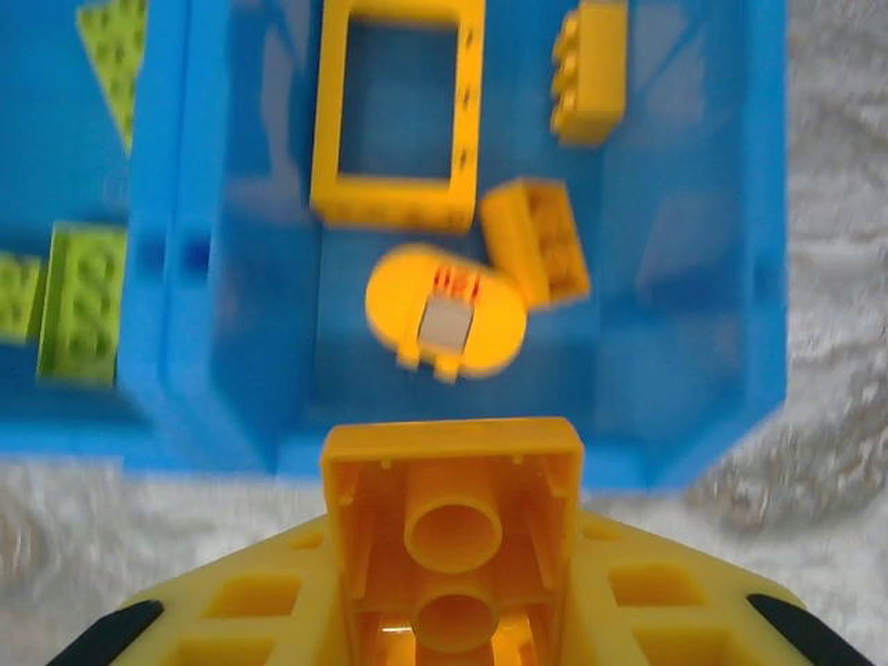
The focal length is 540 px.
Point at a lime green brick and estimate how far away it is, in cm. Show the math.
Pixel: (88, 255)
Endpoints: (75, 381), (92, 227)
Size in pixels = sqrt((92 - 75)^2 + (381 - 227)^2) = 155 px
True size ≈ 6.5 cm
Depth = focal length * true size / size in pixels = 540 * 6.5 / 155 = 22.6 cm
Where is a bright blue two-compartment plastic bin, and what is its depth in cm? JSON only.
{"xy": [251, 353], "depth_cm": 15.7}
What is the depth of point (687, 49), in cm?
16.6
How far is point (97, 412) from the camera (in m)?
0.199
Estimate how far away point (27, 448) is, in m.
0.181
